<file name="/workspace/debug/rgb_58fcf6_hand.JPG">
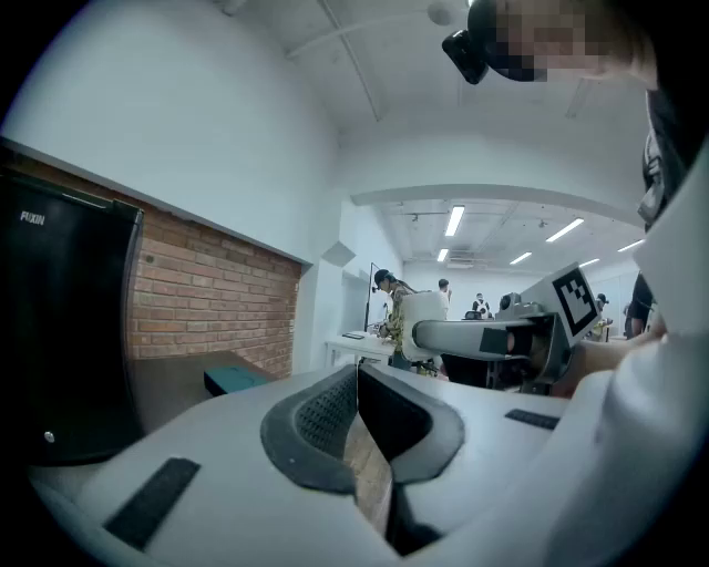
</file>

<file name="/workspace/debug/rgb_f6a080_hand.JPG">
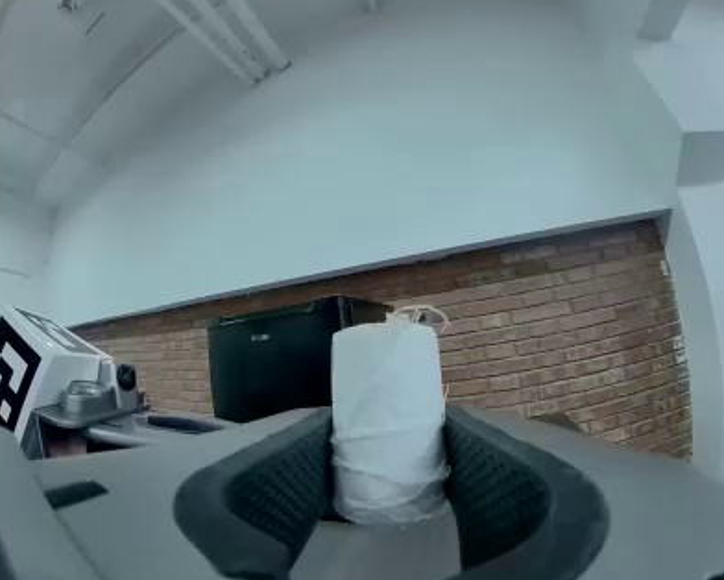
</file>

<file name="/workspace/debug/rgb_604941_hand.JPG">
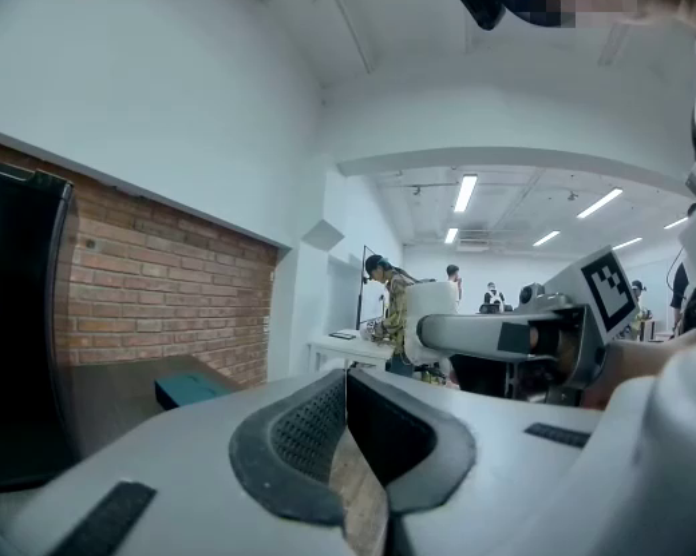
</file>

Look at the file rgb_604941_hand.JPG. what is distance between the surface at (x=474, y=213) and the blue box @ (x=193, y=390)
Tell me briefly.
Around 5.07 meters, point to point.
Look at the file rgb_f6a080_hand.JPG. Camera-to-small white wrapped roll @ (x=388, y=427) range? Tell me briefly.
The small white wrapped roll @ (x=388, y=427) sits about 0.10 meters away.
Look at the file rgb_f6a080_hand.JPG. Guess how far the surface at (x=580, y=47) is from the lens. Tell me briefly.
It's roughly 0.81 meters from the lens.
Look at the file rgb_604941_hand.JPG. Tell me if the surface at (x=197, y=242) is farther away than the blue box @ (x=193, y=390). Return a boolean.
true
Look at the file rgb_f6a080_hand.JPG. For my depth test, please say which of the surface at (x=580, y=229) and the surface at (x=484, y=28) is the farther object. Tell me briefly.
The surface at (x=484, y=28), by depth.
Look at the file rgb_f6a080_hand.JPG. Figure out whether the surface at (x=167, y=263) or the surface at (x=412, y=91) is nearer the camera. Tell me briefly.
The surface at (x=412, y=91) sits closer.
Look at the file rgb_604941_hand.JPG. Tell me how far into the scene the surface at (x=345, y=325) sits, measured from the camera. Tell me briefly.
Roughly 2.31 meters from the viewpoint.
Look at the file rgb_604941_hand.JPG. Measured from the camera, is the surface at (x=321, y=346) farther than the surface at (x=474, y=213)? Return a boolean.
false
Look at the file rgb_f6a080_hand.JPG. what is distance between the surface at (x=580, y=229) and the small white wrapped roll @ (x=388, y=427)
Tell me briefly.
roughly 1.11 meters
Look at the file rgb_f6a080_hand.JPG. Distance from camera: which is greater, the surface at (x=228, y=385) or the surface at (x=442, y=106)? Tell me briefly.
That's the surface at (x=442, y=106).
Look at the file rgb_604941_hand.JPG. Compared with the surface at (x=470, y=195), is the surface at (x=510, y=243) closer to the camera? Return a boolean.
false
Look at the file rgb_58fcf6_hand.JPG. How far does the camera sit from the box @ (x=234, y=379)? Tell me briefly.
Roughly 0.45 meters from the viewpoint.
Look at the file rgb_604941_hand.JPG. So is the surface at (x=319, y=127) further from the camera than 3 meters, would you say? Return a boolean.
false
